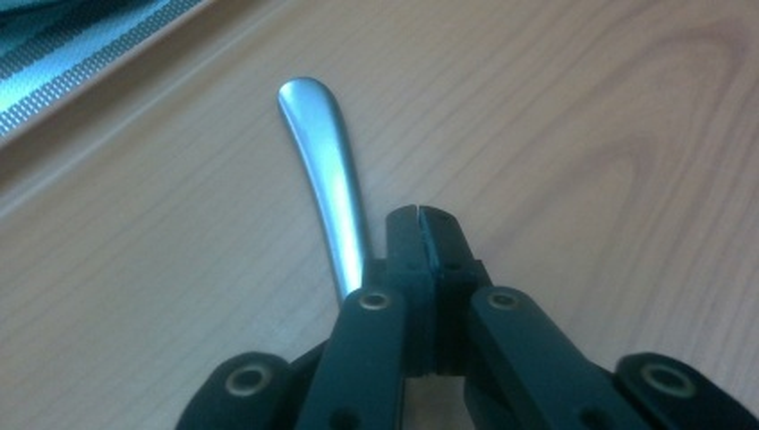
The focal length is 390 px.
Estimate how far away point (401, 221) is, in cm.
9.3
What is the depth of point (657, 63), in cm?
14.7
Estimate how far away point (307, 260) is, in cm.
11.3
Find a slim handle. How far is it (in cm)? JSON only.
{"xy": [308, 108], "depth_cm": 12.6}
